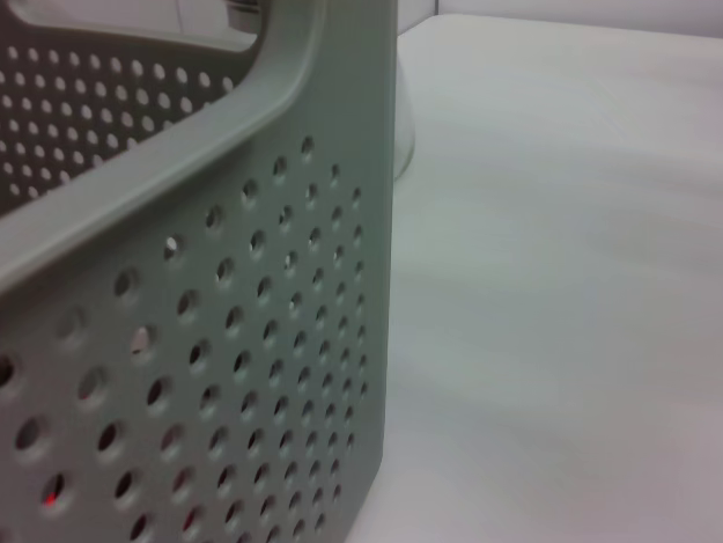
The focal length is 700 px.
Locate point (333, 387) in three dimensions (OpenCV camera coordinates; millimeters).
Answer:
(-7, 29, 174)

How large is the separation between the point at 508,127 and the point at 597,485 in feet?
1.001

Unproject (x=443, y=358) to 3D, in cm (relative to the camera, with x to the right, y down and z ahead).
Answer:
(3.4, 3.6, 29.4)

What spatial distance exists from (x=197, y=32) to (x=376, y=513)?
13.27 inches

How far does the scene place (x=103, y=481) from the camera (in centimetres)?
10.1

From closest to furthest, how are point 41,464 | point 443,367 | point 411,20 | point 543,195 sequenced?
point 41,464, point 443,367, point 543,195, point 411,20

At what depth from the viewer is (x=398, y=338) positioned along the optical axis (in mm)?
305

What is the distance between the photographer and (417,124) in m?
0.502

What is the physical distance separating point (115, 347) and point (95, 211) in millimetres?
25

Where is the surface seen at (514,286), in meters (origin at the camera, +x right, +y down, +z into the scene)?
(0.072, 0.007, 0.334)

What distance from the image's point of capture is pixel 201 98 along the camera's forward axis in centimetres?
24.3

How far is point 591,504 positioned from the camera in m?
0.232

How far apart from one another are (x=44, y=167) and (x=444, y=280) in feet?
0.606

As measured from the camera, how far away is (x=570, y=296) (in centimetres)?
32.5

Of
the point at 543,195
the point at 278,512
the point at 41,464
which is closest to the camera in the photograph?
the point at 41,464

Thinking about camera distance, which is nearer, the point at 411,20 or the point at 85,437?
the point at 85,437

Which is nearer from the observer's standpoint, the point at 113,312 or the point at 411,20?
the point at 113,312

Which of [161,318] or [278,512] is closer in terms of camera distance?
[161,318]

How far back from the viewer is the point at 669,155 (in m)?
0.443

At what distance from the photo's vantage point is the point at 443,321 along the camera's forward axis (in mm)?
314

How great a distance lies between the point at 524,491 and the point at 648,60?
0.474 metres

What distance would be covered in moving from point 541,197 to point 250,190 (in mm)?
308

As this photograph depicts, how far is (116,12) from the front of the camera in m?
0.393
